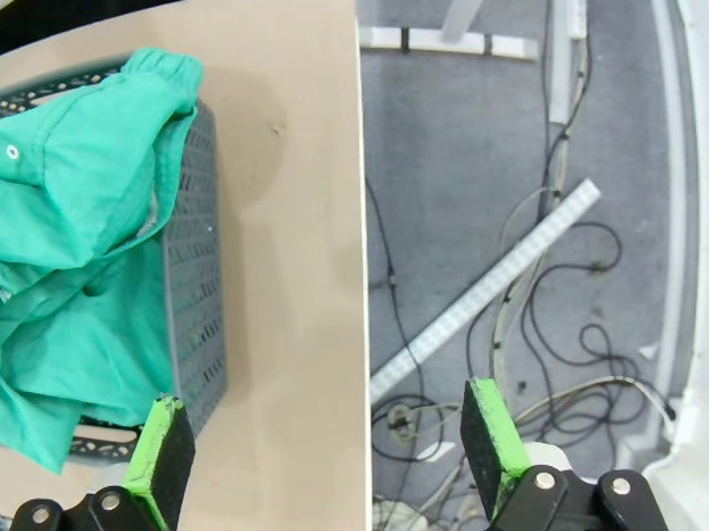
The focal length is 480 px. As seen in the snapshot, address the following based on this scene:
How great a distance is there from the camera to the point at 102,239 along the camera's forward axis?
24.5 centimetres

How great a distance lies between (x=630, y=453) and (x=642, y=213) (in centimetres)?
77.1

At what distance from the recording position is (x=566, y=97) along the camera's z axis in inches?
48.78

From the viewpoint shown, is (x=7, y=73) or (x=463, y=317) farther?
(x=463, y=317)

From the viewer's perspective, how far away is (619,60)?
3.990ft

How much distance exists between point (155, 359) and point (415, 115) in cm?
110.6

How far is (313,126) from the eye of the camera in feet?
1.32

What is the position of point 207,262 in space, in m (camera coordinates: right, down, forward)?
(-0.120, -0.003, 0.381)

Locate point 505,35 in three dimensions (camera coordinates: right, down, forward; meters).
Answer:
(0.433, -0.663, 1.231)

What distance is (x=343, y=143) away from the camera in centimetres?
40.3

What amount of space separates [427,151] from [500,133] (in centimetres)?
21.4

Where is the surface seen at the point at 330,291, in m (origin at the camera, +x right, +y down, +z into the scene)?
(-0.021, 0.023, 0.419)

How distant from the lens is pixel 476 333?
133.3cm

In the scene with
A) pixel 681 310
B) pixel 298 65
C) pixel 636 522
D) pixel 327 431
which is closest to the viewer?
pixel 636 522

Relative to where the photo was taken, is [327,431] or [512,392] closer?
[327,431]

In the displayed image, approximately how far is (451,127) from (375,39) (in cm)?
32.2

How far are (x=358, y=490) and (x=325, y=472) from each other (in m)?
0.04

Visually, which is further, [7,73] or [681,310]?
[681,310]

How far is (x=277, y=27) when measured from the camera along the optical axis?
0.40 m

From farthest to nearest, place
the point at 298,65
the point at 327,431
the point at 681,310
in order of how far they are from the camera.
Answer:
the point at 681,310 > the point at 327,431 > the point at 298,65

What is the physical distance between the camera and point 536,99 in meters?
1.25

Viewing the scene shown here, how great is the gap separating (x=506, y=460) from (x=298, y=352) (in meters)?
0.34

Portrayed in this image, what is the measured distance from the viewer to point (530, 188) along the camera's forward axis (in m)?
1.28
